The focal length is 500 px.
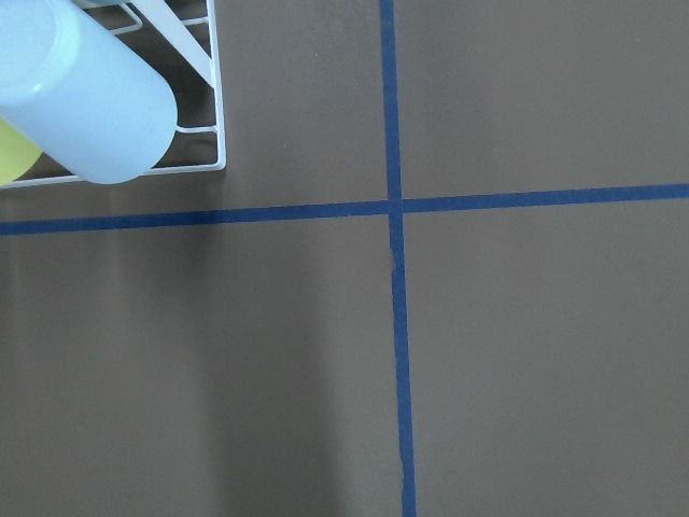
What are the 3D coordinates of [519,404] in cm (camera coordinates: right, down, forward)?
(12.3, 10.5, 35.3)

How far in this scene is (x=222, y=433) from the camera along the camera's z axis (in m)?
0.36

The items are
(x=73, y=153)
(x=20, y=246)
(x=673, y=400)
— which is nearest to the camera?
(x=73, y=153)

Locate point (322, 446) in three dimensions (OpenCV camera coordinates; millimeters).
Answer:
(-17, 137, 361)

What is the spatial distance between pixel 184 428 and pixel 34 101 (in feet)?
0.81

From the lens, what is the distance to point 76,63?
21.1 cm

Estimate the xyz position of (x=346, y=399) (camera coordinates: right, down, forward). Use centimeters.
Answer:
(0.0, 10.3, 36.0)

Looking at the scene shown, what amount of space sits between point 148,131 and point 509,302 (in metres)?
0.26

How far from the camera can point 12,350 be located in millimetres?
374

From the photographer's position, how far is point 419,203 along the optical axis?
1.167 feet

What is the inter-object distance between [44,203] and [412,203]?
0.27 meters

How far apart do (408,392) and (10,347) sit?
11.80 inches

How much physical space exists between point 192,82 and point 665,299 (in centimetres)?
37.1

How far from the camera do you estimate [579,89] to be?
349mm

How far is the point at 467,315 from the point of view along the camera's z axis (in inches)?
13.96

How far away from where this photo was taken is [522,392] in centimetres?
35.3

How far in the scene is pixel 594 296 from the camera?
0.35 metres

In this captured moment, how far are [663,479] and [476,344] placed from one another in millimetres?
161

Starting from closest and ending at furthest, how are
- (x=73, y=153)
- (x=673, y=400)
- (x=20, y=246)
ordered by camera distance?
(x=73, y=153) < (x=673, y=400) < (x=20, y=246)

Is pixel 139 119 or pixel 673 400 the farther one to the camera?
pixel 673 400

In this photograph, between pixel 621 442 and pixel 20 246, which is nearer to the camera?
pixel 621 442

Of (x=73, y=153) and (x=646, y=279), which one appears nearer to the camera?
(x=73, y=153)

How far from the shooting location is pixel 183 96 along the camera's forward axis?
0.36m
